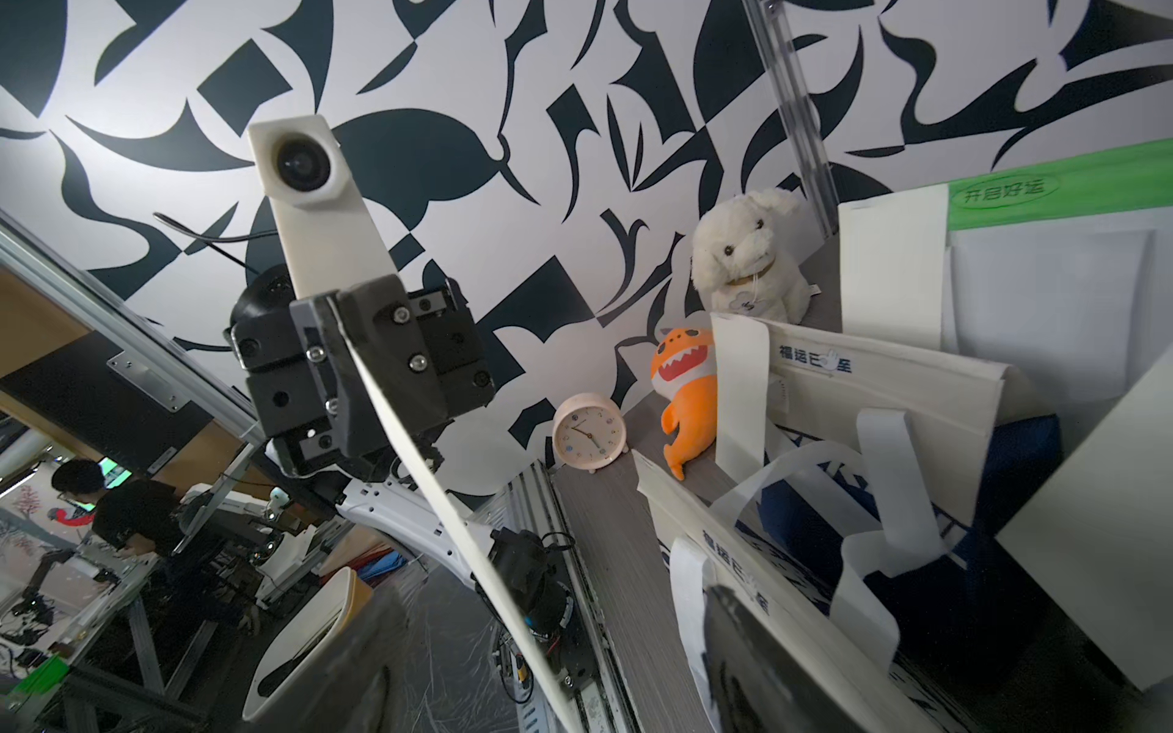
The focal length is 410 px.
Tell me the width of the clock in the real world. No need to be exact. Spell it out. thirteen centimetres
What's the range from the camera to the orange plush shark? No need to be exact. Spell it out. sixty-three centimetres
